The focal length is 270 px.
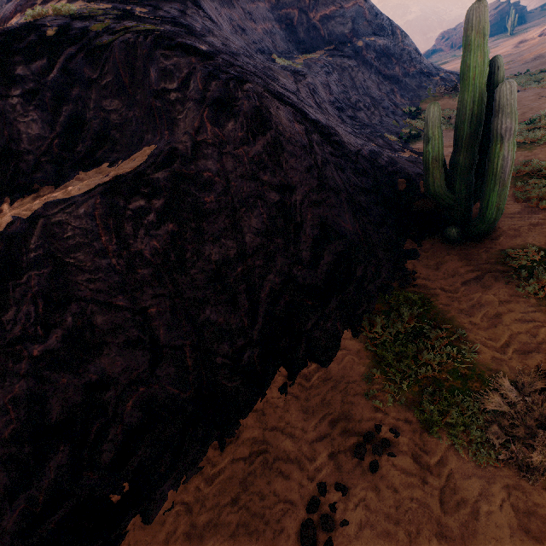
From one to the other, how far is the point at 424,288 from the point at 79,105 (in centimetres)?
775

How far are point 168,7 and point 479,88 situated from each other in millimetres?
9915

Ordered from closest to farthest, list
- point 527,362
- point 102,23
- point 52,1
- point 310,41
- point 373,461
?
1. point 373,461
2. point 527,362
3. point 102,23
4. point 52,1
5. point 310,41

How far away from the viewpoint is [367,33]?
17750 mm

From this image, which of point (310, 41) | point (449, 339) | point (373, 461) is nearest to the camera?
point (373, 461)

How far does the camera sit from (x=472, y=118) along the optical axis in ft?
16.2

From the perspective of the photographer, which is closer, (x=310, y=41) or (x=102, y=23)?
(x=102, y=23)

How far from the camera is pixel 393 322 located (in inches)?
192

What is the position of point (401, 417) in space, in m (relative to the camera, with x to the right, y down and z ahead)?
(1.70, 1.91, 3.62)

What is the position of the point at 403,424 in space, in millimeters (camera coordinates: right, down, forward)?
(1700, 1965, 3543)

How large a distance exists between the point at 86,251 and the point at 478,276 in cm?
670

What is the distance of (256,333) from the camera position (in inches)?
187

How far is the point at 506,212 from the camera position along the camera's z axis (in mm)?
6613

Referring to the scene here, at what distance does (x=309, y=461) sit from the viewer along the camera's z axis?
354 cm

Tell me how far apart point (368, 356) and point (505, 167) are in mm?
4128

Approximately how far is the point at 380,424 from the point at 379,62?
805 inches

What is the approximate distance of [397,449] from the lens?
3.35 meters

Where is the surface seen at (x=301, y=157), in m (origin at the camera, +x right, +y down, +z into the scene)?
(0.57, -2.29, 5.41)

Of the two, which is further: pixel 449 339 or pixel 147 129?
pixel 147 129

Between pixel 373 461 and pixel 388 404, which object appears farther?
pixel 388 404

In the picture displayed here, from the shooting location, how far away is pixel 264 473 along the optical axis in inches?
142

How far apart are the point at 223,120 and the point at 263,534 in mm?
5925

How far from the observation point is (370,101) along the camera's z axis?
14570 mm
